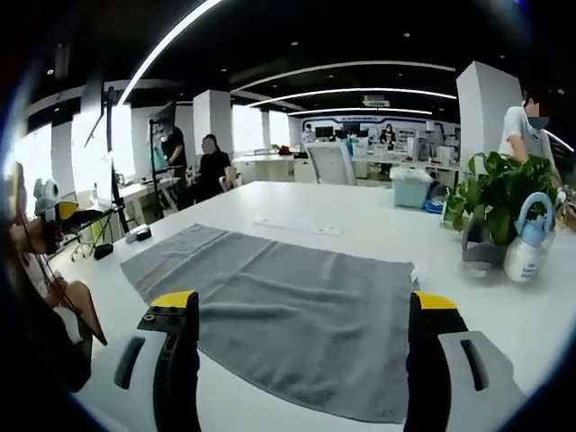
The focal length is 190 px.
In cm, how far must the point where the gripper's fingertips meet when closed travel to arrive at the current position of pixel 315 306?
19.0

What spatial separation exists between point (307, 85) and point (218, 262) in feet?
17.173

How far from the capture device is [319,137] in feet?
18.793

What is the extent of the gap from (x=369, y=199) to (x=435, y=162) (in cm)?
232.1

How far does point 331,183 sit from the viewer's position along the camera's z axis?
4.624 ft

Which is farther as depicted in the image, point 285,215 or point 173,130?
point 173,130

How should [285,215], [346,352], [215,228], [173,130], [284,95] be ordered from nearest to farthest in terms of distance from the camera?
[346,352] → [215,228] → [285,215] → [173,130] → [284,95]

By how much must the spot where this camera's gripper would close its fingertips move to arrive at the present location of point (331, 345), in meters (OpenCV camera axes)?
(0.034, 0.132, 0.083)

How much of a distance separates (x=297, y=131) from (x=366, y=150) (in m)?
3.695

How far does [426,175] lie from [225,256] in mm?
812

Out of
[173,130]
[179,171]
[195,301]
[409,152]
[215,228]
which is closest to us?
[195,301]

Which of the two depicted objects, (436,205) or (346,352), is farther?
(436,205)

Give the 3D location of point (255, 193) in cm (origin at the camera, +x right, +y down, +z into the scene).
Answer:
(-23.8, -8.7, 101.2)

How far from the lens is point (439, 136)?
4370mm

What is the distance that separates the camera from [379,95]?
477.6 centimetres

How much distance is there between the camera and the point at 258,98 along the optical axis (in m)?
4.960

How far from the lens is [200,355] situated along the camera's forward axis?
180mm

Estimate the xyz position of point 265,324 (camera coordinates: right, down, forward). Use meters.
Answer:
(-0.052, 0.176, 0.249)

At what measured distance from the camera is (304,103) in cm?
565.1

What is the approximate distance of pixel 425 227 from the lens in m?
0.519

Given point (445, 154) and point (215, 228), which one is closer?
point (215, 228)

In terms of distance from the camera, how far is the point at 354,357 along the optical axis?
0.186 meters

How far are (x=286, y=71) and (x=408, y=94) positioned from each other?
3.568m

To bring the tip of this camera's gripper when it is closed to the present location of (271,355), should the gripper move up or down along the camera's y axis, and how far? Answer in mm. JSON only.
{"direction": "down", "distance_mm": 141}

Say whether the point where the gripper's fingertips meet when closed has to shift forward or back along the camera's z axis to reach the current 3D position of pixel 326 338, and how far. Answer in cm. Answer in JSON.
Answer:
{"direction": "forward", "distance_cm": 9.4}

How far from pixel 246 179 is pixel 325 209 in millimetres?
3034

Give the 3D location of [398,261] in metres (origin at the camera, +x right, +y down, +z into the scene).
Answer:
(0.225, 0.119, 0.379)
